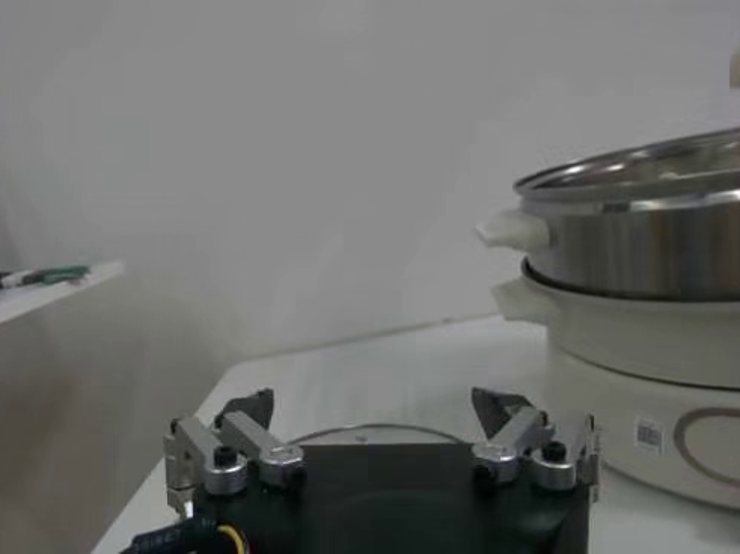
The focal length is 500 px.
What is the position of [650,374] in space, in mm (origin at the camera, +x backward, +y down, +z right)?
(-327, 63, 181)

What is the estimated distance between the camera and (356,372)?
0.669 metres

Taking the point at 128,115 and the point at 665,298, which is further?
the point at 128,115

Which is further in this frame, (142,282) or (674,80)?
(142,282)

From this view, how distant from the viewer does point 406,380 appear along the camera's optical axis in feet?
2.010

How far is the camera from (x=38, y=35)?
71.1 cm

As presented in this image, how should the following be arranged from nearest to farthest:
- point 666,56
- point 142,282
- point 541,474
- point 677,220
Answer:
point 541,474
point 677,220
point 666,56
point 142,282

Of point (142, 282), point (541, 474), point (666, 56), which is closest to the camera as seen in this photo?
point (541, 474)

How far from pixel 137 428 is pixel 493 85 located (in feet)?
2.636

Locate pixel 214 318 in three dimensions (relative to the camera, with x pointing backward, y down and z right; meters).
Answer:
(-0.798, 0.068, -0.254)

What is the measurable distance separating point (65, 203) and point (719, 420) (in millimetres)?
859

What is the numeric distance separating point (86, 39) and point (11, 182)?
0.843 ft

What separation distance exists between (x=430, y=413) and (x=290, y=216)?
38.3cm

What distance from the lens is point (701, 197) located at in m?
0.272

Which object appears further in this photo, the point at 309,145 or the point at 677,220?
the point at 309,145

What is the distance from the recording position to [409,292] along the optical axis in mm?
781

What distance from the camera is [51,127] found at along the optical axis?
2.428ft

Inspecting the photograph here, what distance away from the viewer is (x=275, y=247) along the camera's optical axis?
771 mm

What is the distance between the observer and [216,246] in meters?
0.772

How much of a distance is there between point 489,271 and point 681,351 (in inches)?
18.39

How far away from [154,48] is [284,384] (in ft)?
1.717

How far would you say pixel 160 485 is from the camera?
0.489 metres

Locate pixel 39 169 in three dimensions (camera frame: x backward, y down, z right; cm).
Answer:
(-75.4, -17.0, -52.1)
